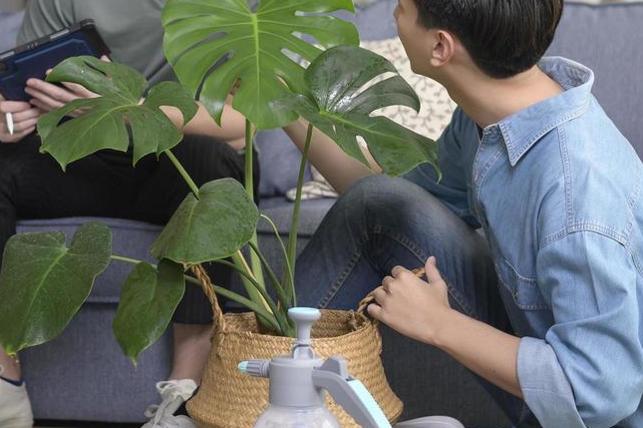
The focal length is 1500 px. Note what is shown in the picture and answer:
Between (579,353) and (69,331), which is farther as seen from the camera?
(69,331)

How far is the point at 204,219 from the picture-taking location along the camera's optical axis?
2.07 m

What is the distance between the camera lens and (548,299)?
2113 millimetres

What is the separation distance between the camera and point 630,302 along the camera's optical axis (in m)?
2.05

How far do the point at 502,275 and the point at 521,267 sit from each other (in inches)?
2.3

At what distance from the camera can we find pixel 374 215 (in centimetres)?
233

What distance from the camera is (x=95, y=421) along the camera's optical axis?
2.91m

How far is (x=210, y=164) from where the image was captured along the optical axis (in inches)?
105

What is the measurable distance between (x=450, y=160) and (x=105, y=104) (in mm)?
619

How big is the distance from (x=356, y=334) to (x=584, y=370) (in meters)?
0.34

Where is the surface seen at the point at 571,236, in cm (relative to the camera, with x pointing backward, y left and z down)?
(-206, -34, 3)

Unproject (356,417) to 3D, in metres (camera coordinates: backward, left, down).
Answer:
(-1.89, -0.04, 0.25)

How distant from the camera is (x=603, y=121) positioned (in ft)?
7.24

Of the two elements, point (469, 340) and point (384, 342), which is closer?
point (469, 340)

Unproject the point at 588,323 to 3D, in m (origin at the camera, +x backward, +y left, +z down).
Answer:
(-2.04, -0.36, 0.15)

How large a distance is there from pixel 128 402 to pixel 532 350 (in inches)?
40.6

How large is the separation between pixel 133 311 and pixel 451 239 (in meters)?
0.51

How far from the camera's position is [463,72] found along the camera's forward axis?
218 cm

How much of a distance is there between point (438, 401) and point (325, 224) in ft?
1.63

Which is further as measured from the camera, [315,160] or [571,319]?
[315,160]

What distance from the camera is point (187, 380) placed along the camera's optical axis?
2.56 meters
